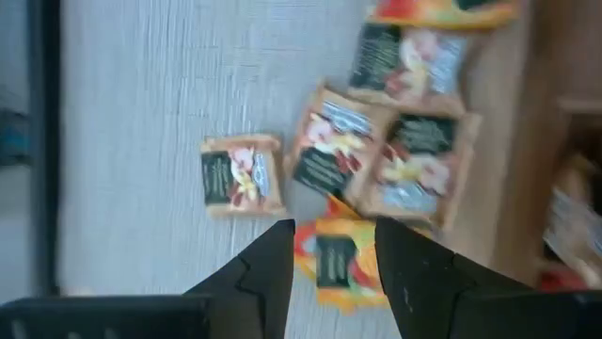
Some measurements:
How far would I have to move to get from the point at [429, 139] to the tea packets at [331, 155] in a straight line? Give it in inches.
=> 2.5 inches
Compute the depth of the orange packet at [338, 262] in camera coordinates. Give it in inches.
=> 8.2 inches
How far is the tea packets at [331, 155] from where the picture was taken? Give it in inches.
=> 8.4 inches
